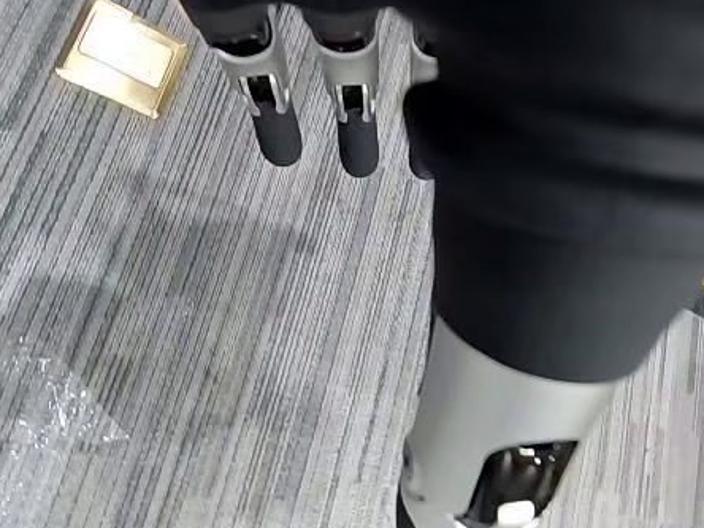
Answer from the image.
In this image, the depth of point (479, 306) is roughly 7 centimetres.
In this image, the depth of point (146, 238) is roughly 60 centimetres.
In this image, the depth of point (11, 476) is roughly 53 centimetres.
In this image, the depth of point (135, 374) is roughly 58 centimetres.
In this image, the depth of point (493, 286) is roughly 6 centimetres.
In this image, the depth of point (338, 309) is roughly 67 centimetres.
